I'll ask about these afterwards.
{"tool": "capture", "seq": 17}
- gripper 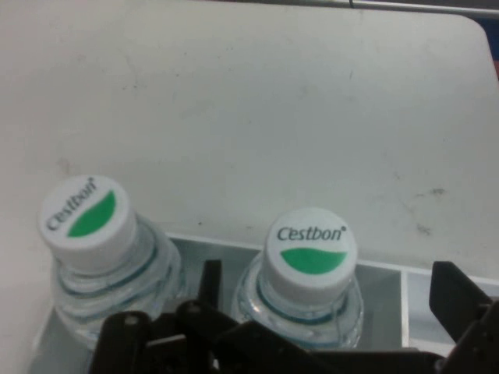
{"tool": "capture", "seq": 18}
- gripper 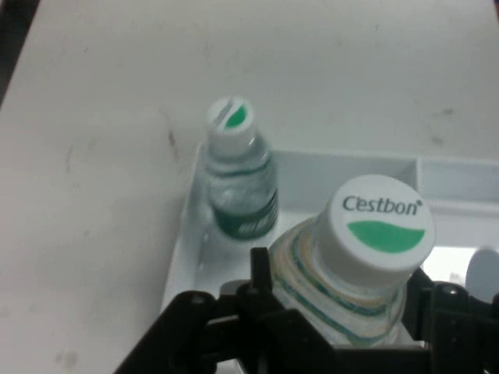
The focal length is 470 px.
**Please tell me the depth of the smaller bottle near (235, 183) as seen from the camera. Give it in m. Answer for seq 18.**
0.339 m

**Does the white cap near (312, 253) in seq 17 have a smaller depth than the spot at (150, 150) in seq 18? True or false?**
True

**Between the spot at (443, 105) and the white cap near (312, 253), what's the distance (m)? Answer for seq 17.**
0.307 m

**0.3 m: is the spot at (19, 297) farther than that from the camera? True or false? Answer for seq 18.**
True

